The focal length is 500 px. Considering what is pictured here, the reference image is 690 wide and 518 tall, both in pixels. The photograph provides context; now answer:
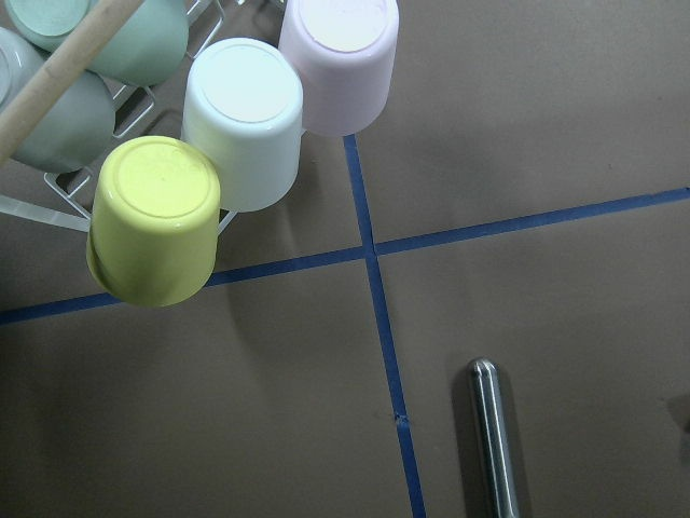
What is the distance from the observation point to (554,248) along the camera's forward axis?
0.40 meters

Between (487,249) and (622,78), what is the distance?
0.18m

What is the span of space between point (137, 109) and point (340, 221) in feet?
0.60

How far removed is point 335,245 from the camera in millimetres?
396

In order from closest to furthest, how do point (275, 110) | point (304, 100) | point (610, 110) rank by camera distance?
point (275, 110) → point (304, 100) → point (610, 110)

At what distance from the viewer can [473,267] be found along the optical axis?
398 millimetres

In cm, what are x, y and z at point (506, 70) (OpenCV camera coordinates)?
(13.1, -15.6, 40.8)

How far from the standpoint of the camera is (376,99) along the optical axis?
29.9 centimetres

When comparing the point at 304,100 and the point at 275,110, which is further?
the point at 304,100

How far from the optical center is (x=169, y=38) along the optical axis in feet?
1.00

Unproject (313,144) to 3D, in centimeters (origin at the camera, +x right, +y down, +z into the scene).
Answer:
(-2.6, -9.4, 40.0)

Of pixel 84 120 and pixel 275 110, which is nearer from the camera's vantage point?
pixel 275 110

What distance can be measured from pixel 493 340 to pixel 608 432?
0.12 meters

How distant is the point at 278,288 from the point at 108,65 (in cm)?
19.0

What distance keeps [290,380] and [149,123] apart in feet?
0.76

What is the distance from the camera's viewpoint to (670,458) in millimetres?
393

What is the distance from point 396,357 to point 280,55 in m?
0.24

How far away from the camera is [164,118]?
0.40 meters

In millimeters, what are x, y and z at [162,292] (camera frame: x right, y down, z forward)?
(-104, 18, 285)

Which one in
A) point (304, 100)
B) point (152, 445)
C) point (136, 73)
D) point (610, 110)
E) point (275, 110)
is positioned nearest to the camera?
point (275, 110)

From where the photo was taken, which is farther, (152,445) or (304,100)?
(152,445)

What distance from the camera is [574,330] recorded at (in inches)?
15.63

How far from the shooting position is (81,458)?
1.250 ft
